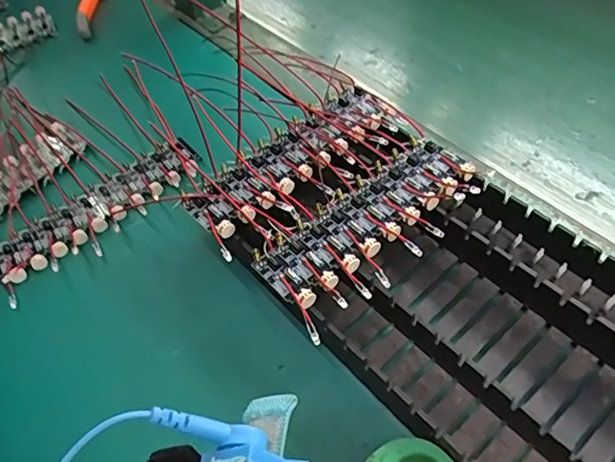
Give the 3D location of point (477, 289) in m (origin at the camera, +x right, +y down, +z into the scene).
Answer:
(0.099, 0.034, 0.306)

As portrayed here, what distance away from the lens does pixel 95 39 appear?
512 mm

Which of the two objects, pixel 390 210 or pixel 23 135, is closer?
pixel 390 210

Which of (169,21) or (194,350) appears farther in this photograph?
(169,21)

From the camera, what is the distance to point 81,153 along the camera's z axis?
0.43 m

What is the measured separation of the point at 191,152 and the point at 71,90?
178mm

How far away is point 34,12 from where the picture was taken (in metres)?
0.52

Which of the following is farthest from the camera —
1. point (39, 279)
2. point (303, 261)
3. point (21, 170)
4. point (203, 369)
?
point (21, 170)

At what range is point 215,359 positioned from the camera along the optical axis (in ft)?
1.05

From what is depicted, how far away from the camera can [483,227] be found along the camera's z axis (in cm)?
32.9

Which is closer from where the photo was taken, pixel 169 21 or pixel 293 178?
pixel 293 178

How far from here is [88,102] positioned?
50.5 centimetres

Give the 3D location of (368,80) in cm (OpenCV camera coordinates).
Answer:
(5.0, -12.4, 43.2)

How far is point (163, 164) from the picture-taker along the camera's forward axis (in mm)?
402

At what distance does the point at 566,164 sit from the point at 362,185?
159 millimetres

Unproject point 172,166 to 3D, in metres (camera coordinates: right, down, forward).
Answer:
(-0.102, -0.049, 0.398)

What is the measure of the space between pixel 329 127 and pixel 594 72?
25.0 cm

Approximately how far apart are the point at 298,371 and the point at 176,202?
0.13 m

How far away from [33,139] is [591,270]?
426 mm

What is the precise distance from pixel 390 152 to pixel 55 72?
0.34 meters

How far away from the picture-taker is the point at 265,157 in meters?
0.34

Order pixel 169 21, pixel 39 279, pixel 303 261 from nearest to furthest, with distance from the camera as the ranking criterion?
pixel 303 261 → pixel 39 279 → pixel 169 21

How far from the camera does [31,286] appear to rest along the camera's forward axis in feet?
1.22
